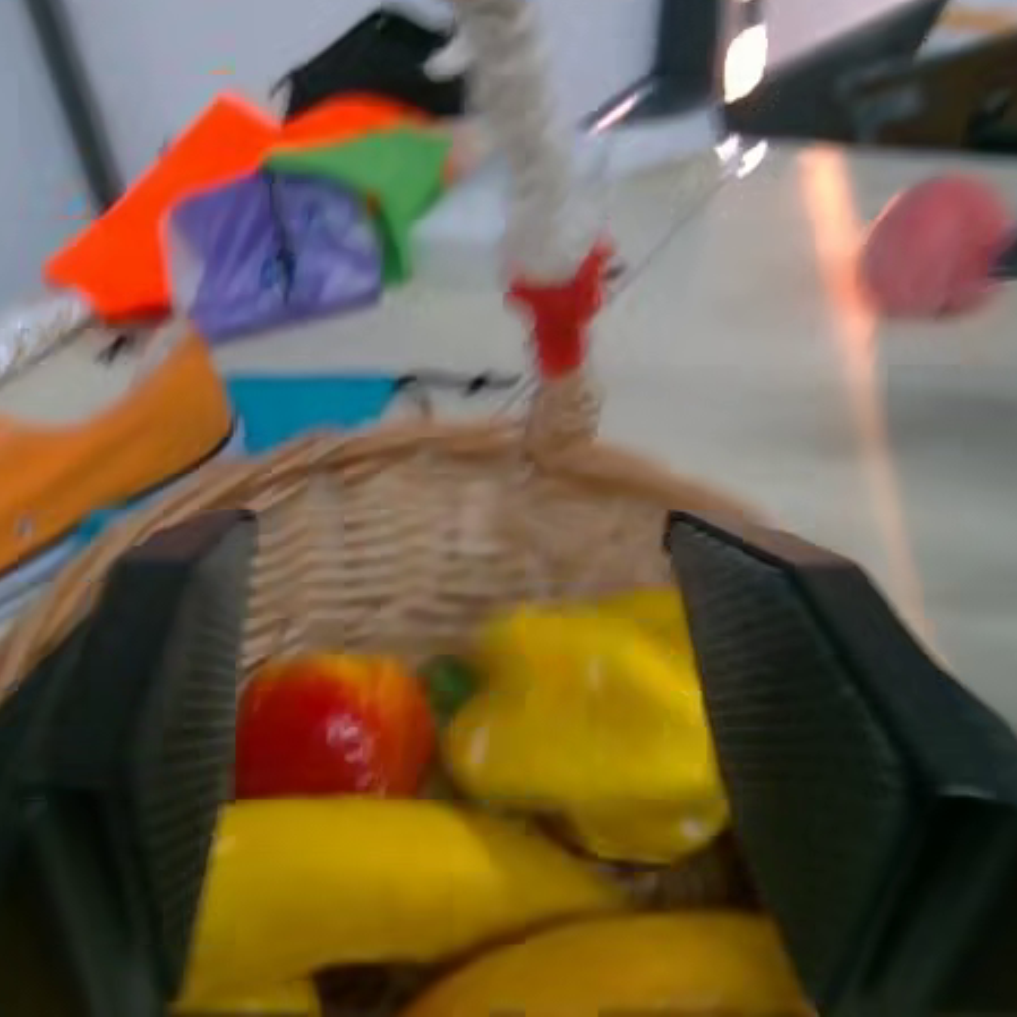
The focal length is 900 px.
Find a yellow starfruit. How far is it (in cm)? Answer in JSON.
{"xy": [599, 723], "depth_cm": 21.2}
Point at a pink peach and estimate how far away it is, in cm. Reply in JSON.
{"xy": [929, 245], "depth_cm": 43.1}
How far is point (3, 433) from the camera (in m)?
0.351
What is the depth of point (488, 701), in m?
0.231
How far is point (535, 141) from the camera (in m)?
0.181
